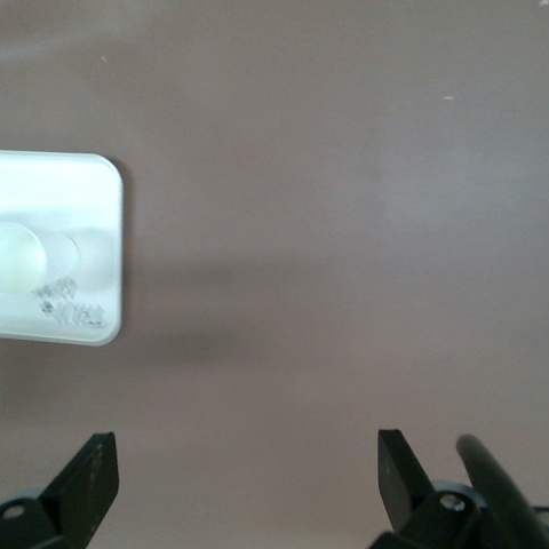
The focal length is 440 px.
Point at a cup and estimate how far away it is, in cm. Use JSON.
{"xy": [20, 260], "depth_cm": 45.7}
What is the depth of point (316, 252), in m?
0.494
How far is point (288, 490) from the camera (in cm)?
52.7
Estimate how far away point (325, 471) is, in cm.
51.9
